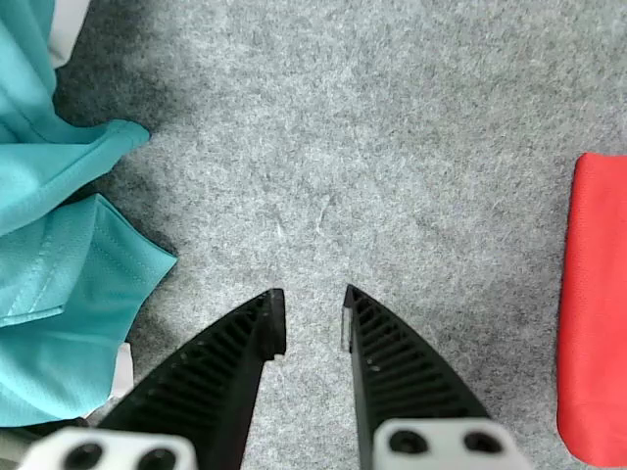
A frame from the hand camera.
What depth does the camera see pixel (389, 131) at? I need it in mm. 195
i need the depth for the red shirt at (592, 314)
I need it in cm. 21.0
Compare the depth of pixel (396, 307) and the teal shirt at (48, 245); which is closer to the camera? teal shirt at (48, 245)
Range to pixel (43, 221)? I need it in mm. 166
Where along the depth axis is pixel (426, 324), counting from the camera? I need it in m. 0.224
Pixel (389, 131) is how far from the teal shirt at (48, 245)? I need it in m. 0.143
